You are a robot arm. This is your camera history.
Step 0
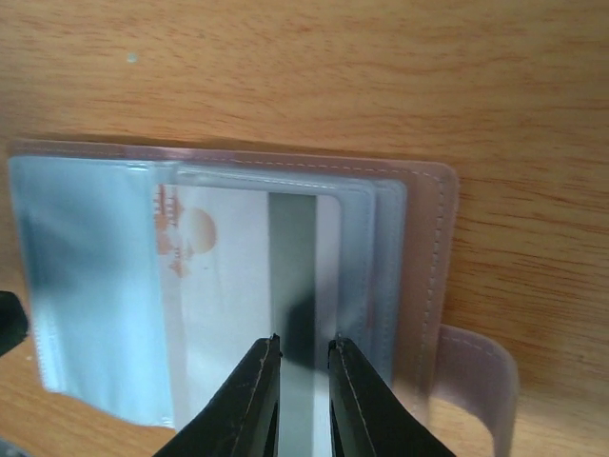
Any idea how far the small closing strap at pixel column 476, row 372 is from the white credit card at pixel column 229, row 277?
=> around 2.7 in
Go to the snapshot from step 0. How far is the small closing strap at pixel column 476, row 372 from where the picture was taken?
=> around 3.6 in
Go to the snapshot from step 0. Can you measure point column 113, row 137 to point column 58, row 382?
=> around 4.1 in
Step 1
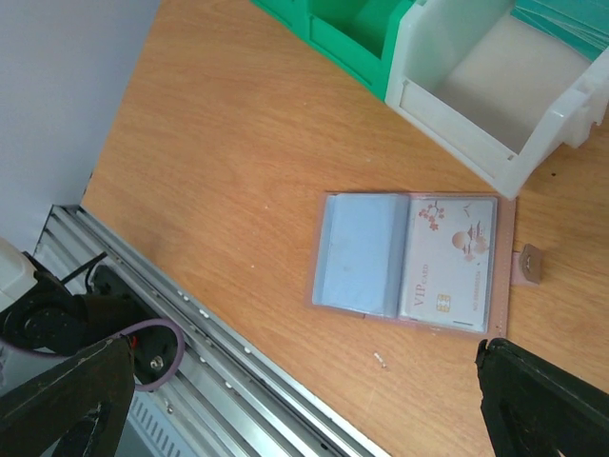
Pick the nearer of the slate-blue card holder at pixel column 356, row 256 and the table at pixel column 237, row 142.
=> the slate-blue card holder
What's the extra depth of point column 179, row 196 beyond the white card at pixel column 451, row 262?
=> around 7.7 in
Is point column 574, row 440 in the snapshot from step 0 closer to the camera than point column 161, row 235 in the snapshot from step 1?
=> yes
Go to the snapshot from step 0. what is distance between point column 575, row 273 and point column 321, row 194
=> around 2.3 in
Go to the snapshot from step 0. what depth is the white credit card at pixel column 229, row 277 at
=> around 4.1 in
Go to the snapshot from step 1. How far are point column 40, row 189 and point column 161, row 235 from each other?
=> around 12.2 in
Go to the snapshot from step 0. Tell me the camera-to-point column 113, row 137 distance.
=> around 4.9 in
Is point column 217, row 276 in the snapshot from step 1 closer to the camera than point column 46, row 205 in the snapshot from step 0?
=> no
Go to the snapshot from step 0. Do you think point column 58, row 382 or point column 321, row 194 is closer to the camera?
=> point column 321, row 194
